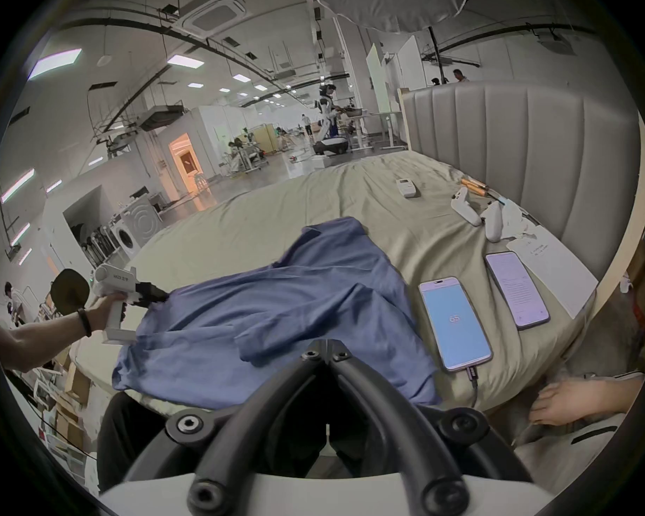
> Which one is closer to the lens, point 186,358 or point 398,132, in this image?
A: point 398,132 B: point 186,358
B
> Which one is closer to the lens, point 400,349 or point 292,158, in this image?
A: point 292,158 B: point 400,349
B
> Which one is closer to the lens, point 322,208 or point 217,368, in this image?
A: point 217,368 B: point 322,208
A
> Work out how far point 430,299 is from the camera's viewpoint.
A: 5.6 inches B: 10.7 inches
B
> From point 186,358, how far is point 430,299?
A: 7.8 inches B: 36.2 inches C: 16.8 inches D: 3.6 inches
C
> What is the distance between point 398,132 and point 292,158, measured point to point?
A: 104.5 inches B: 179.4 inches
A
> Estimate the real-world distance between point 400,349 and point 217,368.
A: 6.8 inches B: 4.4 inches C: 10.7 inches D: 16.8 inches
C
